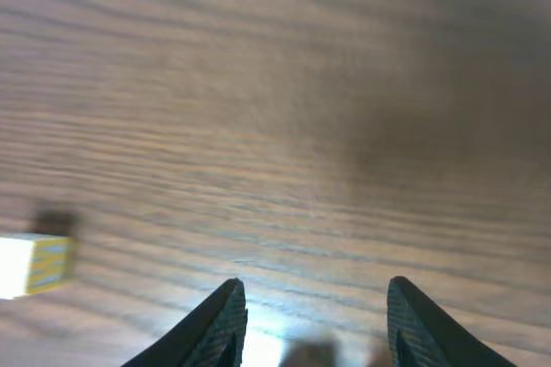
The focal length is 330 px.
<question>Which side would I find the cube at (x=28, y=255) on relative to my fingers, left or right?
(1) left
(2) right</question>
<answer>1</answer>
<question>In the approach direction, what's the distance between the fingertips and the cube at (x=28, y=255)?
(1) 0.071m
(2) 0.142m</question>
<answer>1</answer>
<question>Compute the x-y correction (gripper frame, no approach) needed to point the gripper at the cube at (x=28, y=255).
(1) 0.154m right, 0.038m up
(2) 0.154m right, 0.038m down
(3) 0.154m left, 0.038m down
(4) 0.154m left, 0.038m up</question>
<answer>3</answer>
